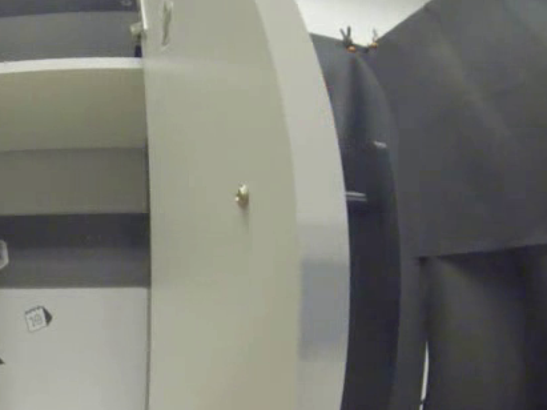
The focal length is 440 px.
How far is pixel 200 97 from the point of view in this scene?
189mm

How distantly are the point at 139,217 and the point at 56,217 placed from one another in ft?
0.386

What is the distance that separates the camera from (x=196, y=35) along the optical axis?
188 millimetres

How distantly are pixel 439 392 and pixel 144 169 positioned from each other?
996 millimetres

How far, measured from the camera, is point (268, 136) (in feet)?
0.395

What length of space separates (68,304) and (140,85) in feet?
1.138

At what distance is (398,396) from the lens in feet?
3.450

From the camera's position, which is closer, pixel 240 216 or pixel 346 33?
pixel 240 216

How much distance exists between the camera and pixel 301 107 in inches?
4.36

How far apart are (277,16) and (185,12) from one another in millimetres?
109

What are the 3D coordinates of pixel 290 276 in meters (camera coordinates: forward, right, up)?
(0.106, 0.005, -0.019)

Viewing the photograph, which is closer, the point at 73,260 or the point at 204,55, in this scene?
the point at 204,55

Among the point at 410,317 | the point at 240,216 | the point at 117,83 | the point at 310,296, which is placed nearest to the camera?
the point at 310,296

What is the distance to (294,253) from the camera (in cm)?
10.4

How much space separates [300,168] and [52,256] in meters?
0.526

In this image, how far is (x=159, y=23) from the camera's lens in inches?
11.24

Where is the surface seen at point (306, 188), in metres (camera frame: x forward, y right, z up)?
(0.106, 0.008, 0.005)

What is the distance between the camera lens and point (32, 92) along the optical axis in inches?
15.10

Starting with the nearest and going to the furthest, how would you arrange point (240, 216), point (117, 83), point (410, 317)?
point (240, 216)
point (117, 83)
point (410, 317)

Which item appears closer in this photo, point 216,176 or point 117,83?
point 216,176

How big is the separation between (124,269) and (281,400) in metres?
0.506

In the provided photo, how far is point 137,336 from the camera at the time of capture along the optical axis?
544 mm

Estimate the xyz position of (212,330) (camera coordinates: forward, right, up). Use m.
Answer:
(0.166, -0.024, -0.057)
